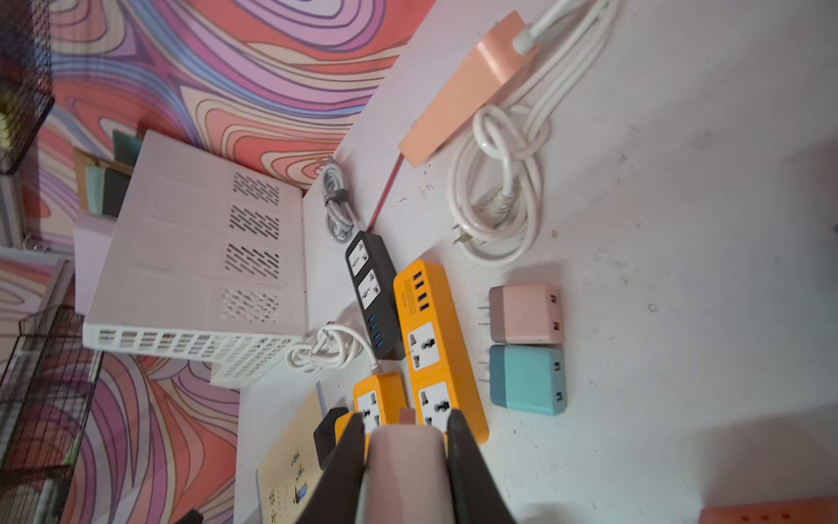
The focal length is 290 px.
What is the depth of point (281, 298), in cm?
51.3
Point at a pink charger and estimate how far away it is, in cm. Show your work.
Pixel: (523, 313)
Edges: (489, 316), (561, 312)
Size in the image = sqrt((561 - 489)**2 + (316 - 312)**2) = 72 px
Physical size ~ 5.2 cm
Depth = focal length * physical size / size in the image = 290 * 5.2 / 72 = 20.9 cm
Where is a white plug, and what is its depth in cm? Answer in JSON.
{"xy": [403, 467], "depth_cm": 7.1}
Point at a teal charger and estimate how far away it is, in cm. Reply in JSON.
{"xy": [526, 379], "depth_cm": 20.9}
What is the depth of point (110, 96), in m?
0.473
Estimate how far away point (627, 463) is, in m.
0.177
